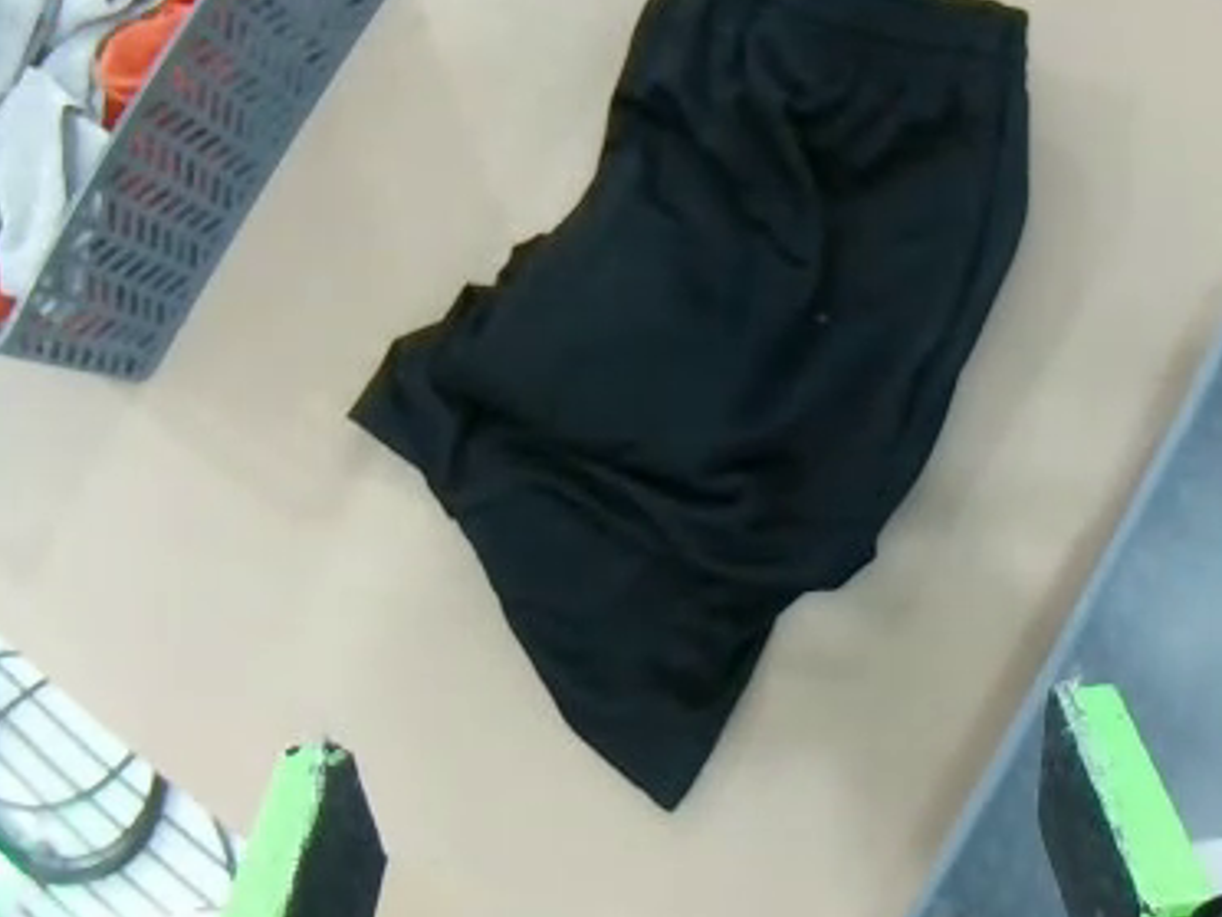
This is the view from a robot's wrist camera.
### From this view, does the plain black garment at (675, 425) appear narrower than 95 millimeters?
No

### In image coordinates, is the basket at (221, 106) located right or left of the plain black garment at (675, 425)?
Left

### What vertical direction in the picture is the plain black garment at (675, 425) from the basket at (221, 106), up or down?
Down

